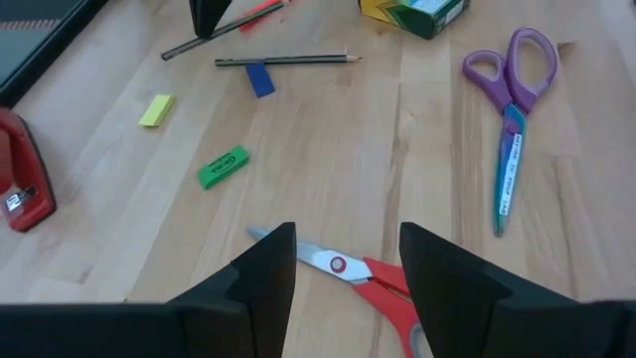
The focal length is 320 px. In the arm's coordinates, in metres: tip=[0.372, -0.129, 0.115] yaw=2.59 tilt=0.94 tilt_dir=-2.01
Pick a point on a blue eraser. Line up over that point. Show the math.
Blue eraser: at (256, 71)
Where the gripper would land: (363, 312)
Offset right in the image ≈ -0.098 m
Offset up in the image ≈ 0.249 m
Image right, in the arm's axes = (cos(yaw), sin(yaw)) = (cos(2.59), sin(2.59)) = (-0.852, 0.524)
Image up, in the arm's axes = (-sin(yaw), cos(yaw)) = (-0.524, -0.852)
Move = offset right * image right + offset up * image up = -0.098 * (-0.852, 0.524) + 0.249 * (-0.524, -0.852) = (-0.047, -0.264) m
New position = tip + move = (0.372, -0.129) + (-0.047, -0.264) = (0.325, -0.393) m
Distance to move = sqrt((-0.047)^2 + (-0.264)^2) = 0.268 m
Lined up already (within 0.02 m)? 0.268 >= 0.02, so no
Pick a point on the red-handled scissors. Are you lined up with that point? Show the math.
Red-handled scissors: at (376, 277)
Where the gripper would land: (363, 312)
Offset right in the image ≈ 0.010 m
Offset up in the image ≈ 0.019 m
Image right, in the arm's axes = (cos(yaw), sin(yaw)) = (cos(2.59), sin(2.59)) = (-0.852, 0.524)
Image up, in the arm's axes = (-sin(yaw), cos(yaw)) = (-0.524, -0.852)
Move = offset right * image right + offset up * image up = 0.010 * (-0.852, 0.524) + 0.019 * (-0.524, -0.852) = (-0.018, -0.011) m
New position = tip + move = (0.372, -0.129) + (-0.018, -0.011) = (0.354, -0.140) m
Distance to move = sqrt((-0.018)^2 + (-0.011)^2) = 0.021 m
Lined up (within 0.02 m)? 0.021 >= 0.02, so no
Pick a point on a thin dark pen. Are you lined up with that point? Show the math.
Thin dark pen: at (229, 29)
Where the gripper would land: (363, 312)
Offset right in the image ≈ -0.150 m
Offset up in the image ≈ 0.350 m
Image right, in the arm's axes = (cos(yaw), sin(yaw)) = (cos(2.59), sin(2.59)) = (-0.852, 0.524)
Image up, in the arm's axes = (-sin(yaw), cos(yaw)) = (-0.524, -0.852)
Move = offset right * image right + offset up * image up = -0.150 * (-0.852, 0.524) + 0.350 * (-0.524, -0.852) = (-0.056, -0.377) m
New position = tip + move = (0.372, -0.129) + (-0.056, -0.377) = (0.316, -0.506) m
Distance to move = sqrt((-0.056)^2 + (-0.377)^2) = 0.381 m
Lined up (within 0.02 m)? 0.381 >= 0.02, so no
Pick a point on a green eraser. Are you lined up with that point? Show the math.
Green eraser: at (213, 173)
Where the gripper would land: (363, 312)
Offset right in the image ≈ -0.126 m
Offset up in the image ≈ 0.120 m
Image right, in the arm's axes = (cos(yaw), sin(yaw)) = (cos(2.59), sin(2.59)) = (-0.852, 0.524)
Image up, in the arm's axes = (-sin(yaw), cos(yaw)) = (-0.524, -0.852)
Move = offset right * image right + offset up * image up = -0.126 * (-0.852, 0.524) + 0.120 * (-0.524, -0.852) = (0.044, -0.168) m
New position = tip + move = (0.372, -0.129) + (0.044, -0.168) = (0.416, -0.297) m
Distance to move = sqrt(0.044^2 + (-0.168)^2) = 0.174 m
Lined up (within 0.02 m)? 0.174 >= 0.02, so no
